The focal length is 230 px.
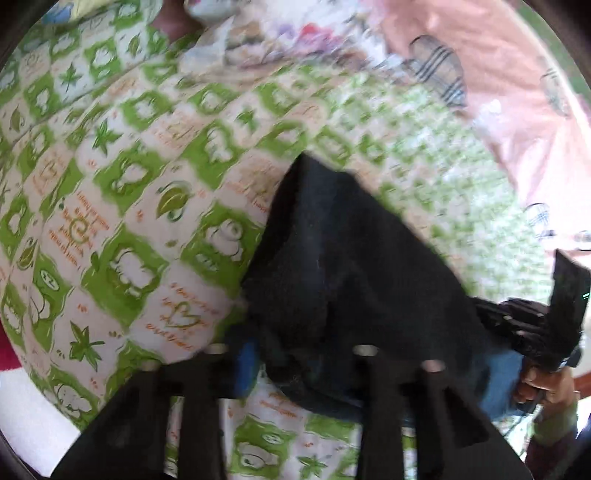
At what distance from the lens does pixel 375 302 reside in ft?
0.482

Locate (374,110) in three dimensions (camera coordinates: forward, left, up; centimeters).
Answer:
(27.2, -12.2, 20.0)

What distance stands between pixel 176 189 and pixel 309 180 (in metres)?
0.089

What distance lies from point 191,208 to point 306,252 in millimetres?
75

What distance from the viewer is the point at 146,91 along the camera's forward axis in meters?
0.139

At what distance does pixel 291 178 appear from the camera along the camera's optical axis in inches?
6.00

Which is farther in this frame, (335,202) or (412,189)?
(412,189)

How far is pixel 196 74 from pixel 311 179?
0.171 metres

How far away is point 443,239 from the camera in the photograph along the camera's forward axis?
0.792 ft

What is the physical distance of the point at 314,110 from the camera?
0.661 feet

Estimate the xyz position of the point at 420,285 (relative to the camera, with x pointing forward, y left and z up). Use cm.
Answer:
(16.8, -10.9, -3.2)

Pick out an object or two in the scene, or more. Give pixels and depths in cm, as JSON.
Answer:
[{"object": "green-and-white patterned bedsheet", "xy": [140, 192], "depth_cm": 11.7}, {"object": "black pants", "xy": [343, 266], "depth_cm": 15.1}]

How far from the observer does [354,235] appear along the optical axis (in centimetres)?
16.3

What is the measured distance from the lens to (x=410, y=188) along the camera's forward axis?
0.809ft

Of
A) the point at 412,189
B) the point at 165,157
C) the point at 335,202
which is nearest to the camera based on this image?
the point at 165,157

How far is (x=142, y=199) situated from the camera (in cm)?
11.6

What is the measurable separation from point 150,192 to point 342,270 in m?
0.136

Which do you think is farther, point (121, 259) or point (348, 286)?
point (348, 286)
